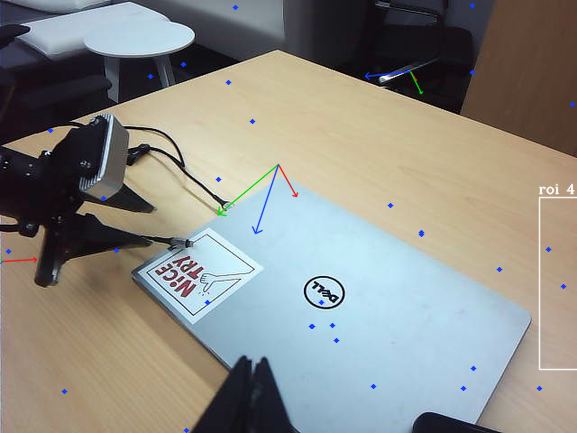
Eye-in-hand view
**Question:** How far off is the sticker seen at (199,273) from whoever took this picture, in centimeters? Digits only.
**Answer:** 41

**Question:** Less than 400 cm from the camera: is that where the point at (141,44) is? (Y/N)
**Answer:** Y

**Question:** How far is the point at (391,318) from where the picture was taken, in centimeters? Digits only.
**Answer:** 38

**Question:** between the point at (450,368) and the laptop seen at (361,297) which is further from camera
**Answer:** laptop seen at (361,297)

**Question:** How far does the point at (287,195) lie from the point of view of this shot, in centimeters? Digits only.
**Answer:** 51

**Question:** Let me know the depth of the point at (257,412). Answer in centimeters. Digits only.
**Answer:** 8

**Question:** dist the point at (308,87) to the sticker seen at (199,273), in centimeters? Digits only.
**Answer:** 52

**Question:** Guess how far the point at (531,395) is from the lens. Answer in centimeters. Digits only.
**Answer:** 35

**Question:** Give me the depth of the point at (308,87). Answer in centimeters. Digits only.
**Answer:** 81

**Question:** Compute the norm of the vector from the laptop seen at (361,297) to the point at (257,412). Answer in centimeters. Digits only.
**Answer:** 33

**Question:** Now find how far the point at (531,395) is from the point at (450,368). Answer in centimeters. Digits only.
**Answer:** 8

